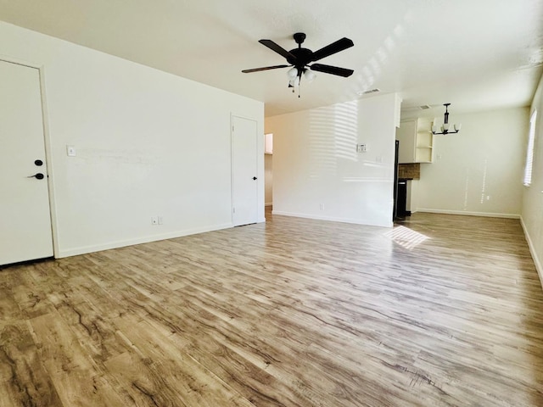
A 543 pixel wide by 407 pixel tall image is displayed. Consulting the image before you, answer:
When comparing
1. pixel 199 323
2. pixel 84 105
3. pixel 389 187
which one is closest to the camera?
pixel 199 323

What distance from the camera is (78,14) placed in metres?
2.57

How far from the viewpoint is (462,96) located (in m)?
5.07

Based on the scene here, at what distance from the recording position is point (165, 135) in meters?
4.01

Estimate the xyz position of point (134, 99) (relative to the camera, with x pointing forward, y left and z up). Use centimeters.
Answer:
(365, 189, 143)

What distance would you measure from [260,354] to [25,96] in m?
3.55

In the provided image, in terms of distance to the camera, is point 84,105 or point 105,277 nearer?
point 105,277

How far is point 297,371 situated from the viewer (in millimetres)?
1307

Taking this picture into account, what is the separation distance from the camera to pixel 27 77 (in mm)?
2861

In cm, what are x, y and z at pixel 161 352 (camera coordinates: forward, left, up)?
(145, 60, -82)

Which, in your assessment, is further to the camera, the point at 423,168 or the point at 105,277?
the point at 423,168

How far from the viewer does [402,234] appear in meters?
4.50

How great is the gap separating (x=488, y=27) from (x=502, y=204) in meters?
5.18

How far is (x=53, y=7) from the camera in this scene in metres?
2.46

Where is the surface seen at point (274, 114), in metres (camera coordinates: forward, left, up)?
(6.52, -0.07, 2.20)

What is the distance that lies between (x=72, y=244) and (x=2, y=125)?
144 centimetres

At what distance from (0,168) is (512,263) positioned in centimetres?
560

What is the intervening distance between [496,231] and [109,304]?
5850 millimetres

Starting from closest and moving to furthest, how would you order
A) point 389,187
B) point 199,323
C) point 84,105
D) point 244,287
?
point 199,323 → point 244,287 → point 84,105 → point 389,187

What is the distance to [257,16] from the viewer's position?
2535 millimetres

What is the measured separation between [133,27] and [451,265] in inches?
167

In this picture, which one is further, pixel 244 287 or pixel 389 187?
pixel 389 187

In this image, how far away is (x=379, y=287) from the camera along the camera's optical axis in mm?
2307
